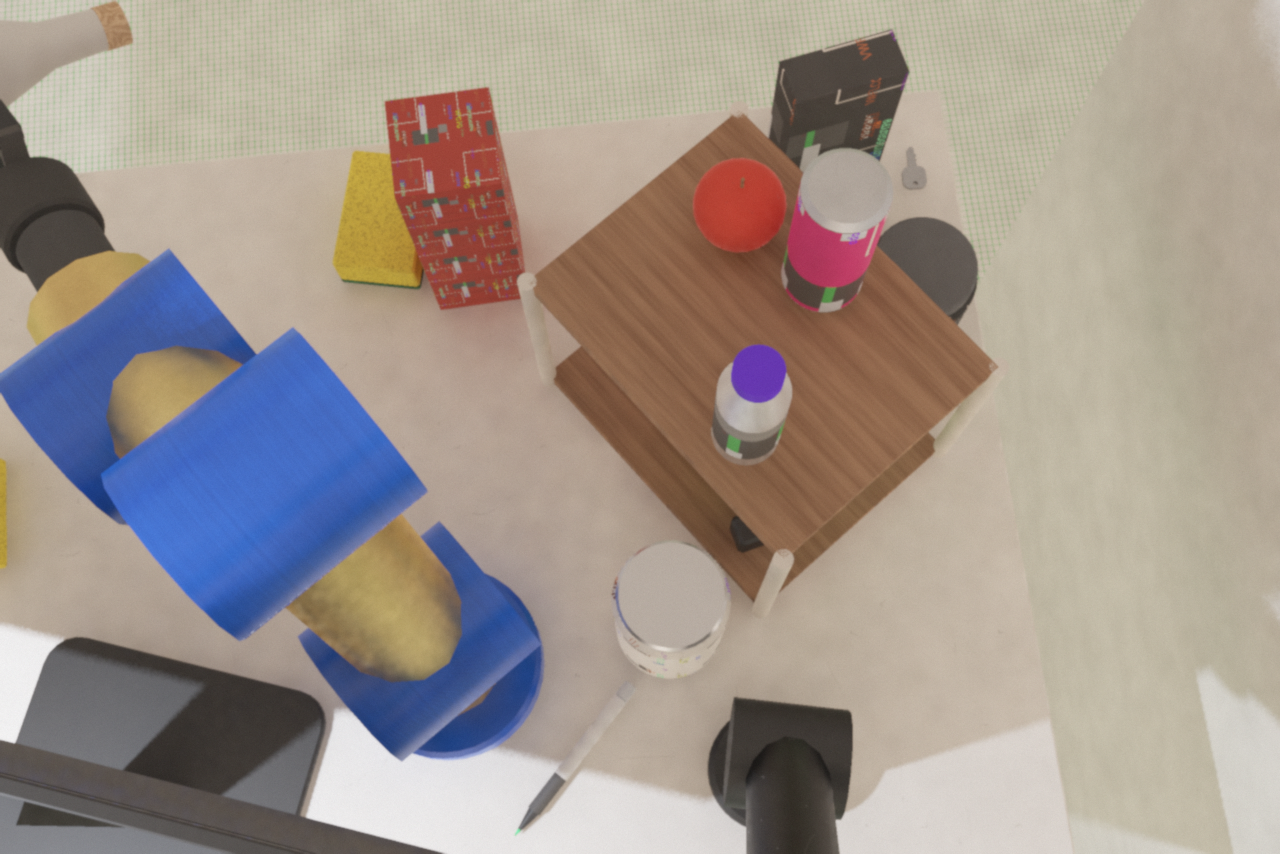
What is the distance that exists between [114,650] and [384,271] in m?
0.353

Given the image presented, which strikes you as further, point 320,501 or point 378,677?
point 378,677

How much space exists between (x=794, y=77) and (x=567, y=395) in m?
0.303

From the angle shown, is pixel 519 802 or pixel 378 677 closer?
pixel 378 677

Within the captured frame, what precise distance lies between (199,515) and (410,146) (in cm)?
38.6

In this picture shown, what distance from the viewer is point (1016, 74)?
73.79 inches

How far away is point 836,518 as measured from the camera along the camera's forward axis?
1.084m

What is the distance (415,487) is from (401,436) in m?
0.431

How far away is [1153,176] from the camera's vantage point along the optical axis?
1.133m

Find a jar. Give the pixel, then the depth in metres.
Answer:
[670,608], 0.937 metres

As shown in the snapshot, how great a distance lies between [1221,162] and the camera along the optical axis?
1009mm

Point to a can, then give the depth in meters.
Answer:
(835, 228), 0.801 meters

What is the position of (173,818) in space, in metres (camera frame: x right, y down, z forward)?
(-0.201, 0.169, 0.611)

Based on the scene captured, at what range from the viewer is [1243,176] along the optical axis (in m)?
0.977

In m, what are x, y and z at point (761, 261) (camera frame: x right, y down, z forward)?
(0.080, -0.109, 0.937)

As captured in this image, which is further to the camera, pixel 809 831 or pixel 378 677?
pixel 378 677

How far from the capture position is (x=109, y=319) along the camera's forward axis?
0.757 m

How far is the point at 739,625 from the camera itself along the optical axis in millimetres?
1076

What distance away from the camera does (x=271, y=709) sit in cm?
105.2
